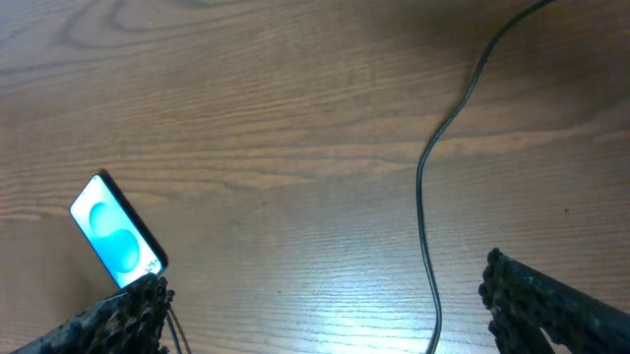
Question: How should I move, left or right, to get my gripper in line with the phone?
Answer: left

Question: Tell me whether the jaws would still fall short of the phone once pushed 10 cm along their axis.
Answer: yes

